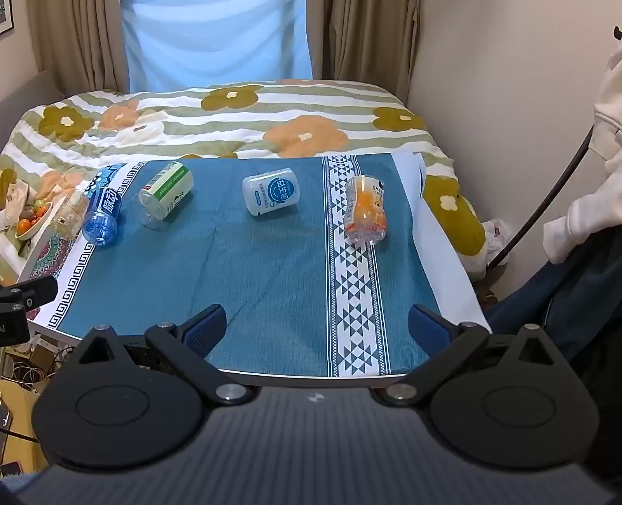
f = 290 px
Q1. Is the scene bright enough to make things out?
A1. Yes, the room is evenly lit and the main objects are easy to see.

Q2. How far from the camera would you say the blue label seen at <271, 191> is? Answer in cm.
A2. 41.2 centimeters

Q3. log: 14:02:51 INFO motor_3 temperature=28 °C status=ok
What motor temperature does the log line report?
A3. 28 °C

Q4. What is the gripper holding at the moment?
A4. It doesn't appear to be holding anything.

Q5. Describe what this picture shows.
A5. Several plastic bottles and containers lie on a table with a blue patterned cloth, in front of a bed with a striped, flowered cover, with dark robot parts in the foreground.

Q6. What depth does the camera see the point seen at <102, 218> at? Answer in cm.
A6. 37.8 centimeters

